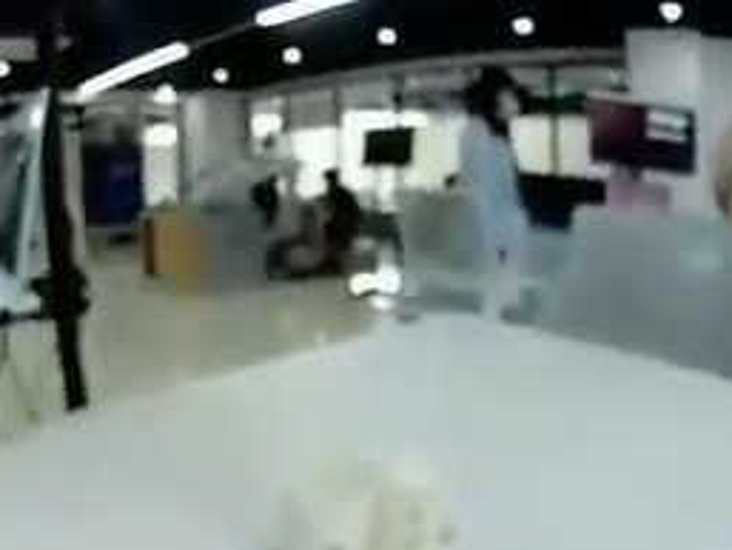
**Question:** Please tell me the depth of the spot at pixel column 440, row 431 as seen from the camera.
**Answer:** The spot at pixel column 440, row 431 sits about 67 cm away.

**Question:** What depth would a depth sensor at the camera report for the spot at pixel column 320, row 35?
**Answer:** I'd estimate 595 cm.

**Question:** how far past the spot at pixel column 317, row 408 is the spot at pixel column 183, row 280, depth-wise
**Answer:** 468 cm behind.

**Question:** What's the 3D distance the spot at pixel column 183, row 280 to the spot at pixel column 317, row 408?
**Answer:** About 495 cm, straight-line.

**Question:** How far off is the spot at pixel column 160, row 81 from whoever took this picture?
**Answer:** 584 cm from the camera.

